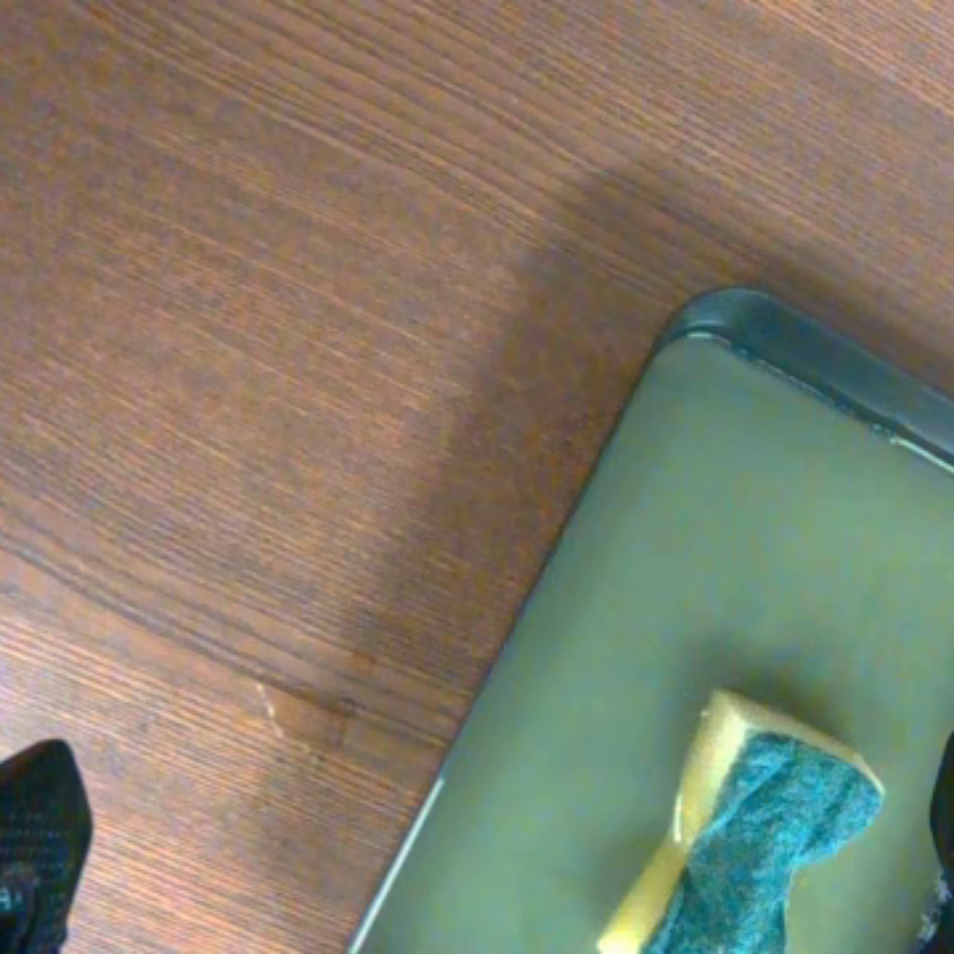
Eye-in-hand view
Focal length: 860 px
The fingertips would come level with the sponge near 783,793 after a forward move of 11.8cm.
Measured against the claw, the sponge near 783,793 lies right.
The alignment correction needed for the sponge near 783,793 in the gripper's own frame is 7.9cm to the right and 12.4cm down.
